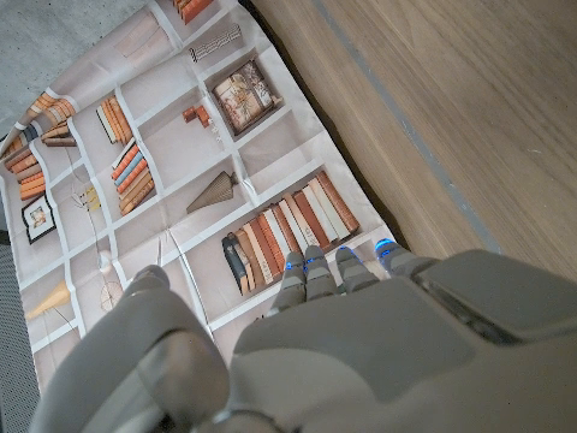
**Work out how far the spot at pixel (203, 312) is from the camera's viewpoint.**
The depth is 520 mm.

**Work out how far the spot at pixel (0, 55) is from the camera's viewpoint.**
The depth is 696 mm.

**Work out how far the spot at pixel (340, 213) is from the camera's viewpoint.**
The depth is 519 mm.

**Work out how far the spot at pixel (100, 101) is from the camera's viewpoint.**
The depth is 681 mm.

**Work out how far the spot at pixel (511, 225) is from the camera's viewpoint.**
The depth is 249 mm.

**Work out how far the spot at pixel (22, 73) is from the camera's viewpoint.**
The depth is 755 mm.

